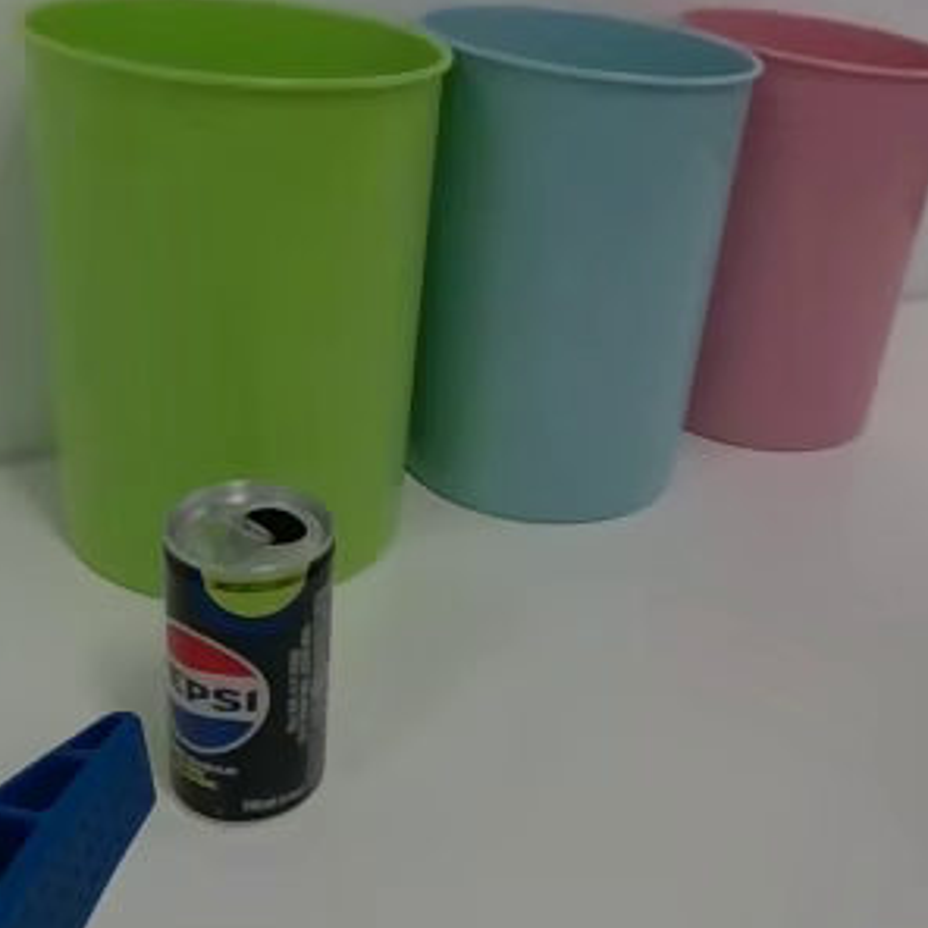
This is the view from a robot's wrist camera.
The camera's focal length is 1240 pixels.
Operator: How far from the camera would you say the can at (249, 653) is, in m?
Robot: 0.379 m.
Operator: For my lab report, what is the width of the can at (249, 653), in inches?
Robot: Around 2.0 in across.
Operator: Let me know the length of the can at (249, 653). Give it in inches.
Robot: Approximately 4.4 in.
